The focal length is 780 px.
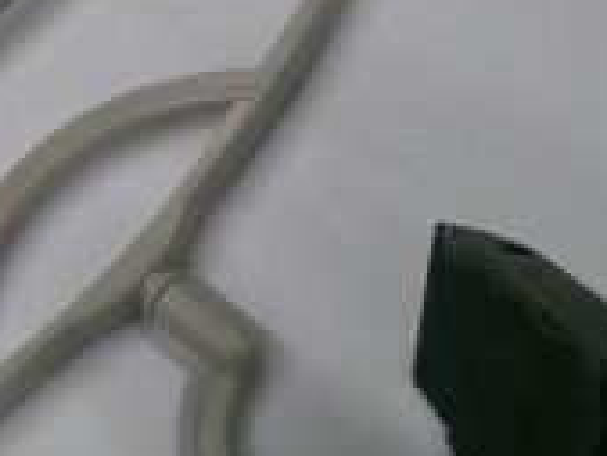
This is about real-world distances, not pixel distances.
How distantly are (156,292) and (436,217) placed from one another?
0.207 ft

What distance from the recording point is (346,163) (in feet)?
0.616

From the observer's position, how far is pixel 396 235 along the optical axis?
17.9 cm

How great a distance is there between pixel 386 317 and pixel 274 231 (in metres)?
0.031

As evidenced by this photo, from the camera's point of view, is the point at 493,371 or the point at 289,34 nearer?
the point at 493,371

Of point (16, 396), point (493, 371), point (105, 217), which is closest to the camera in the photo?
point (493, 371)

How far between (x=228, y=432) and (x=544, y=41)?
0.117 m

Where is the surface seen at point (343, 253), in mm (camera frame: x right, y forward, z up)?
(8, 177, -5)

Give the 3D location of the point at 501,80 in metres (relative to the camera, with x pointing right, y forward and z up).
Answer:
(0.044, 0.195, 0.034)

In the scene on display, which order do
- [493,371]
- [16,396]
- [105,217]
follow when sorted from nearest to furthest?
[493,371], [16,396], [105,217]

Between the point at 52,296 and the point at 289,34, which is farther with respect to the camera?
the point at 289,34

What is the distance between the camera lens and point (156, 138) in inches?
7.65

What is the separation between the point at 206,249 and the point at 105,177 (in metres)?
0.034

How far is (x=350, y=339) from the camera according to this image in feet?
0.553

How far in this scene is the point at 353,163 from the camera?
187 millimetres

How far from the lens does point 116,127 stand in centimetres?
19.0

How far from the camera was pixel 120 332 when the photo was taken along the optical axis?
17.2cm

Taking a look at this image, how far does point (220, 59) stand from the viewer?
0.205 metres

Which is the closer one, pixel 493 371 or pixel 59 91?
pixel 493 371

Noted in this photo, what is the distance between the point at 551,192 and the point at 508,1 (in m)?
0.053

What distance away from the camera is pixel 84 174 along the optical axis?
0.191 meters

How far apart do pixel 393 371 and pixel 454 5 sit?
95 millimetres

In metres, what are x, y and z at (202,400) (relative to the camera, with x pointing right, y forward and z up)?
(-0.021, 0.158, -0.035)
